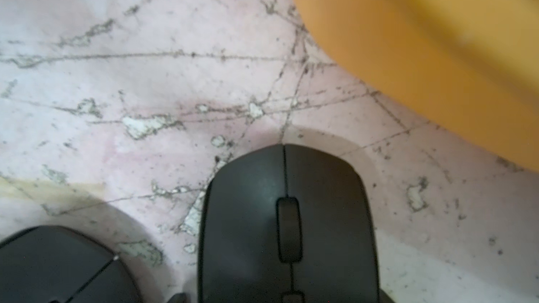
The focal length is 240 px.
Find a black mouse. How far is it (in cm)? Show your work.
Pixel: (287, 266)
Endpoints: (198, 265), (377, 265)
Span in pixels = 377 - 198 = 179 px
Physical span ~ 5.8 cm
Distance = focal length * physical span / span in pixels = 240 * 5.8 / 179 = 7.8 cm
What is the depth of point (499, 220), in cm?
10.1
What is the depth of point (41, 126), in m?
0.087
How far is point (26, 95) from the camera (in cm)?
8.5
